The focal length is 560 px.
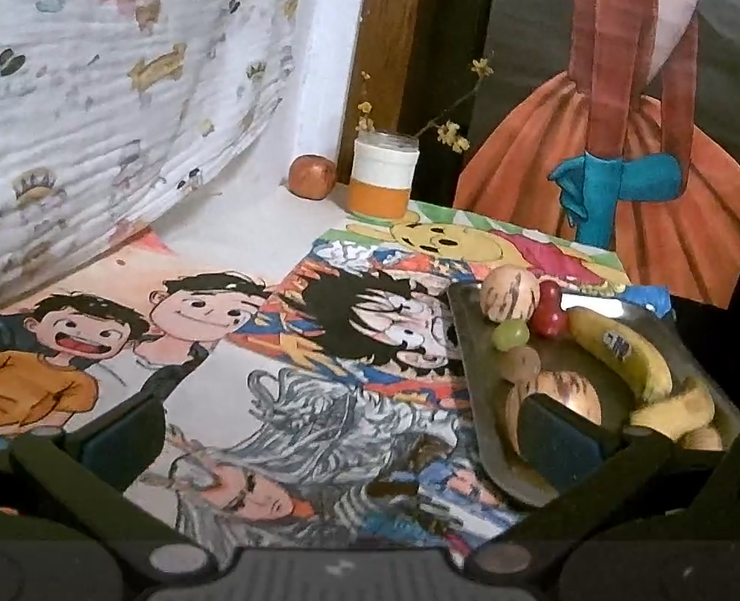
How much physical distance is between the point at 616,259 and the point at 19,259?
70.5 centimetres

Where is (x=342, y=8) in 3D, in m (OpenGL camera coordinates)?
(-0.034, 0.403, -0.691)

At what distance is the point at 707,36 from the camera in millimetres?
760

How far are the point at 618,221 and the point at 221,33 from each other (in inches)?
29.43

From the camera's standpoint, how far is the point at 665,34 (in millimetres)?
778

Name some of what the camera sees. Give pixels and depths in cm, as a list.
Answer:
- banana [622,352]: 37.1 cm
- red apple [311,176]: 69.9 cm
- patterned cloth [0,8]: 19.4 cm

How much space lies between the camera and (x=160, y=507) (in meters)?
0.192

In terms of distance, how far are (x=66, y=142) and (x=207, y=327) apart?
14.7 centimetres

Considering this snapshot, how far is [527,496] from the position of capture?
9.17 inches

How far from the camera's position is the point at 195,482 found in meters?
0.212

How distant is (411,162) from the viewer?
0.660 metres

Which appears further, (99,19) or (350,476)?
(99,19)

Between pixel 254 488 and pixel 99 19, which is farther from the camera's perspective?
pixel 99 19

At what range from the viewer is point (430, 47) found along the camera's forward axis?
871mm

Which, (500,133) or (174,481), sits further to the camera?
(500,133)

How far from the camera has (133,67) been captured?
0.315m

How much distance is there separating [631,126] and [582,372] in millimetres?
655

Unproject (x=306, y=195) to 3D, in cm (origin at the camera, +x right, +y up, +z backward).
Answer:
(-8.2, 13.7, -71.3)
